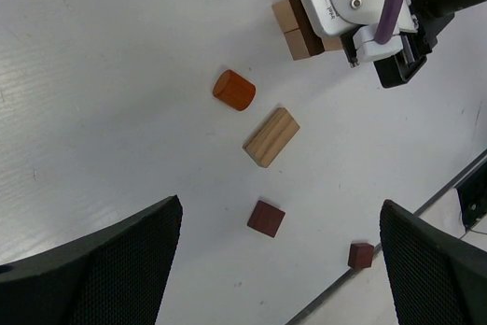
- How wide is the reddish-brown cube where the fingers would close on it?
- 3.2 centimeters or so.
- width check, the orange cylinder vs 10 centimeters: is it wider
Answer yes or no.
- no
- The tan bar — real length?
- around 6.3 centimeters
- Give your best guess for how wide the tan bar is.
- Something like 3.2 centimeters.
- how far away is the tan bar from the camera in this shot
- Depth: 37.5 centimeters.
